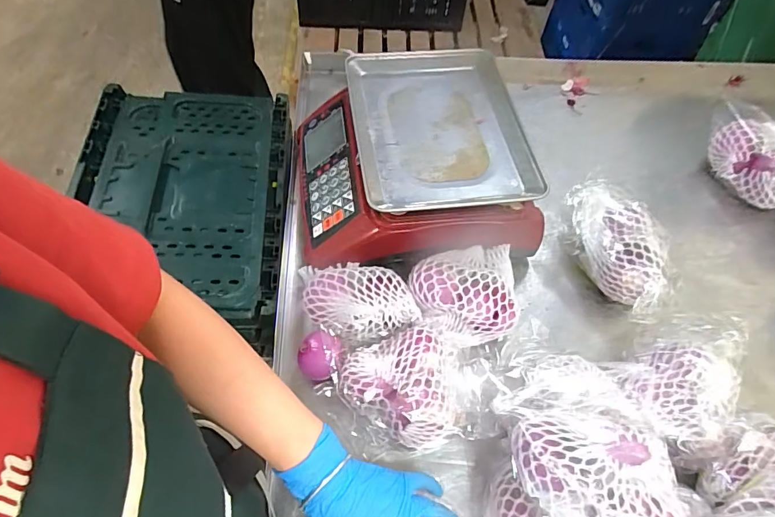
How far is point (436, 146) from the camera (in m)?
0.62
